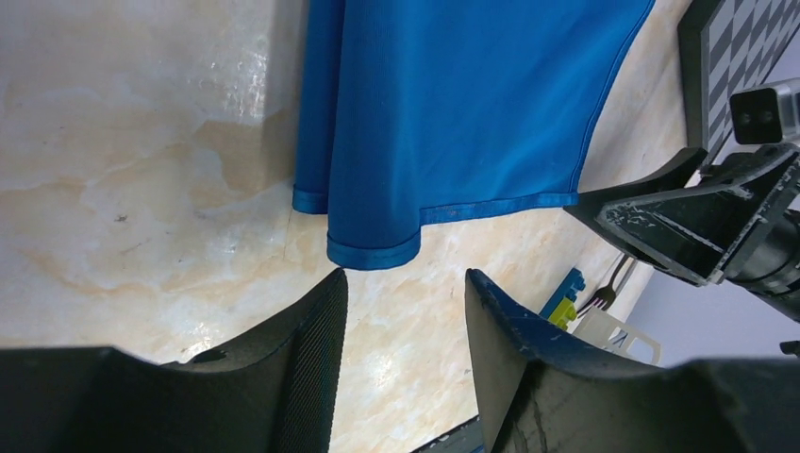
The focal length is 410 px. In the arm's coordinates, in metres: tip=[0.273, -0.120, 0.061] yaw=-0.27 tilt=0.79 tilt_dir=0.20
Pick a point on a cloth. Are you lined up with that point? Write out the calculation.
Cloth: at (457, 87)
Where the gripper would land if lowered straight down: (333, 227)
Gap right in the image ≈ 0.069 m
Gap up in the image ≈ 0.051 m
Image right, in the arm's axes = (cos(yaw), sin(yaw)) = (cos(-0.27), sin(-0.27)) = (0.964, -0.267)
Image up, in the arm's axes = (-sin(yaw), cos(yaw)) = (0.267, 0.964)
Move = gap right × image right + gap up × image up = 0.069 × (0.964, -0.267) + 0.051 × (0.267, 0.964) = (0.080, 0.031) m
Goal = tip + move = (0.273, -0.120) + (0.080, 0.031) = (0.353, -0.089) m
Distance to move = √(0.080² + 0.031²) = 0.086 m
Lined up (within 0.02 m)? 0.086 ≥ 0.02, so no
